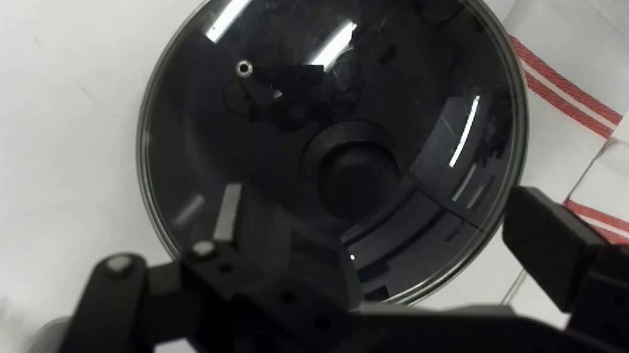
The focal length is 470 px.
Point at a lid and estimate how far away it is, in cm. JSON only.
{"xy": [332, 129], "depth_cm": 26.1}
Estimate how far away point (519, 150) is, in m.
0.302
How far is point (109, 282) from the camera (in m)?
0.100
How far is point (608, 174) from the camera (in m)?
0.445
